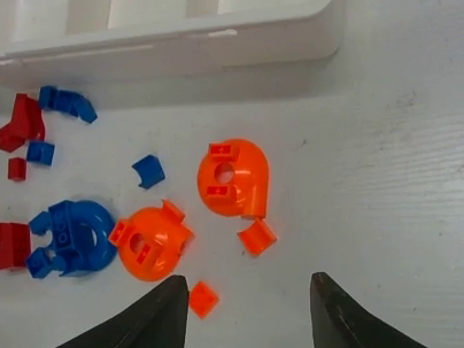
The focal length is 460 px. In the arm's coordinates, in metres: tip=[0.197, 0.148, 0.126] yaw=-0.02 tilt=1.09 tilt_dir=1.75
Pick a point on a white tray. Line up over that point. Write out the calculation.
White tray: pixel (141, 49)
Where the gripper would land: (326, 292)
Error right in the image ≈ -0.089 m
Error up in the image ≈ 0.136 m
Image right, in the arm's axes = (cos(yaw), sin(yaw)) = (cos(-0.02), sin(-0.02)) = (1.000, -0.020)
Image up, in the arm's axes = (-sin(yaw), cos(yaw)) = (0.020, 1.000)
Move = error right × image right + error up × image up = -0.089 × (1.000, -0.020) + 0.136 × (0.020, 1.000) = (-0.086, 0.138) m
Target = tip + move = (0.197, 0.148) + (-0.086, 0.138) = (0.111, 0.286) m
Length of the move = √((-0.086)² + 0.138²) = 0.163 m
Lined up to begin with (within 0.02 m)? 0.163 ≥ 0.02, so no
